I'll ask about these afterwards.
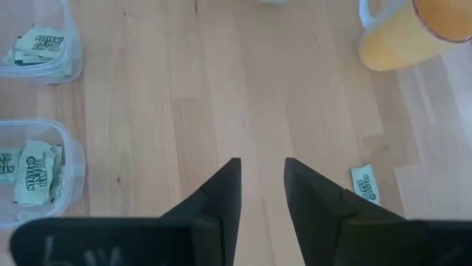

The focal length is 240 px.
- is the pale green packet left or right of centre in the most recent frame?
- Left
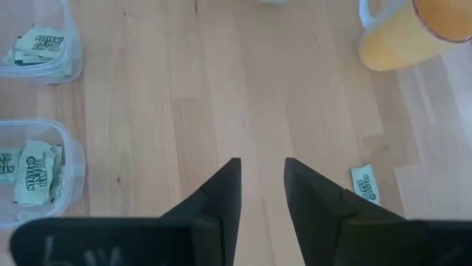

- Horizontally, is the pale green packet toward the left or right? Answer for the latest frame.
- Left
